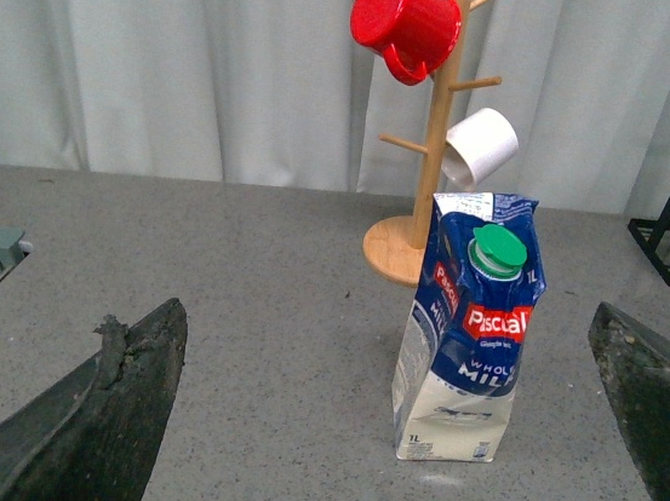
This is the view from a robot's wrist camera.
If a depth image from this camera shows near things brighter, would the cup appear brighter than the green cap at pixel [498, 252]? no
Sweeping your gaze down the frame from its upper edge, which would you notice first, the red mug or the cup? the red mug
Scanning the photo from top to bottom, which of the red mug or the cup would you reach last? the cup
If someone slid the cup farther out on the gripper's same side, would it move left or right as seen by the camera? right
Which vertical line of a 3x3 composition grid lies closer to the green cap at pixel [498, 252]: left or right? right
